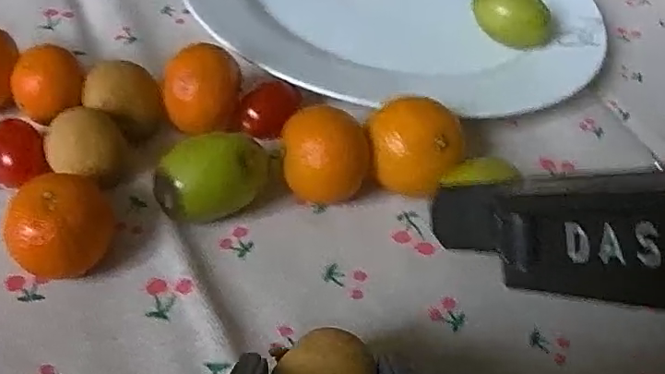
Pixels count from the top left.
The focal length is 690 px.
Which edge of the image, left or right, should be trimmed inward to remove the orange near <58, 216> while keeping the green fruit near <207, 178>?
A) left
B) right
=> A
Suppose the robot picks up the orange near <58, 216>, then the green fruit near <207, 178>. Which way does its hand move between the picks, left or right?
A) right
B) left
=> A
